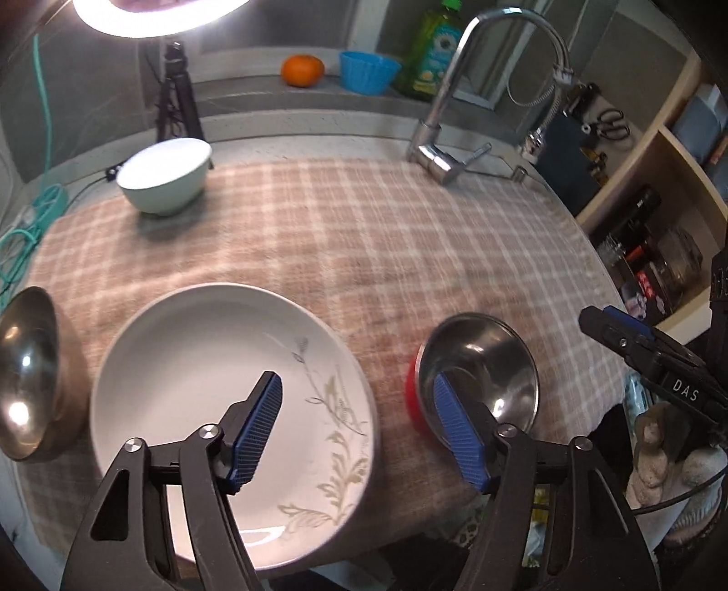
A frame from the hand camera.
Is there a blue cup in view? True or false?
True
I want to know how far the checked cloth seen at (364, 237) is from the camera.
Approximately 28.7 cm
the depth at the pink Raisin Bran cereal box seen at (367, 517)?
Not in view
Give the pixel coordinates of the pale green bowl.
(166, 175)
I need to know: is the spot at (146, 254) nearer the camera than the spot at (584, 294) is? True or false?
True
